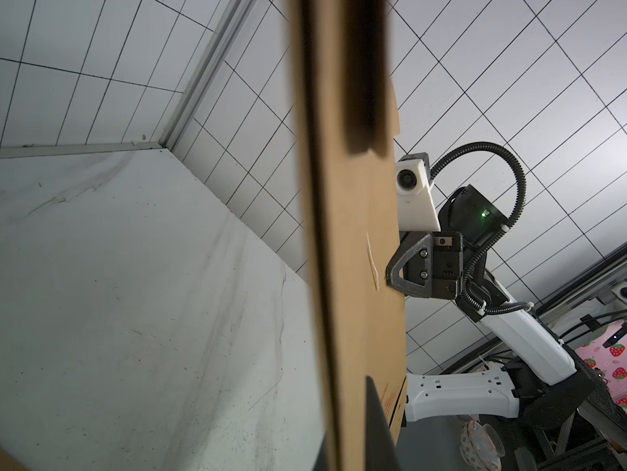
- Is the point at (203, 147) further away from the camera than the point at (65, 130)?
- Yep.
- The point at (587, 57) — depth? (in cm)
- 46.2 centimeters.
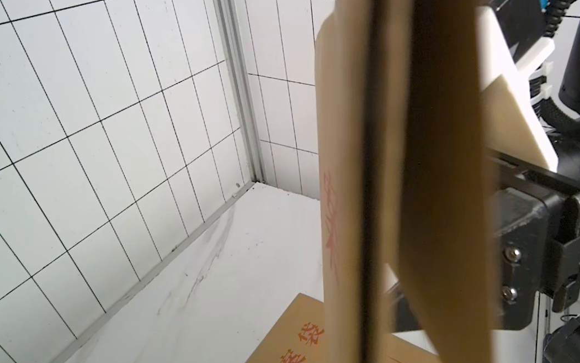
- Is the point at (209, 245) further away from the camera than the point at (89, 128)?
- Yep.
- The point at (572, 325) — depth? (in cm)
- 41.5 centimeters.
